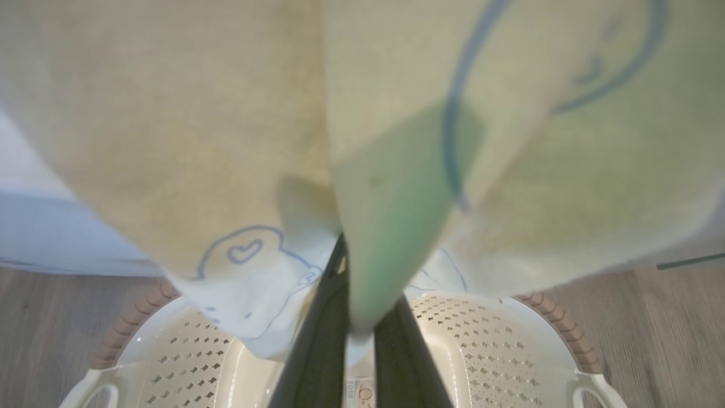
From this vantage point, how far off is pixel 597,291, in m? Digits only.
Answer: 0.335
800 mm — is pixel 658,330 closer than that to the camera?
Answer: Yes
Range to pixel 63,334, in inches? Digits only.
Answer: 10.5
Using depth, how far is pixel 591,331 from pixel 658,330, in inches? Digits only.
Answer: 4.4
